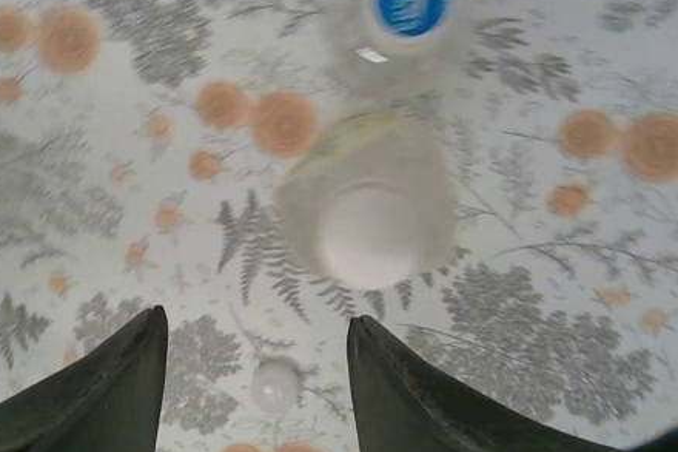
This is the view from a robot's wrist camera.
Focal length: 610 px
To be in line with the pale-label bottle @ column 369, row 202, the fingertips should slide 3.0 cm to the right.
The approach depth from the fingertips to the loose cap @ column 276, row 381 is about 11.6 cm.
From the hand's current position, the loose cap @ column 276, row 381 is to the right.
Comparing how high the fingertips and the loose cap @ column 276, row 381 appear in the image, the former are higher.
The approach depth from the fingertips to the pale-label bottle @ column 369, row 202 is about 3.2 cm.
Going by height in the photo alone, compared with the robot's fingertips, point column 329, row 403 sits lower.
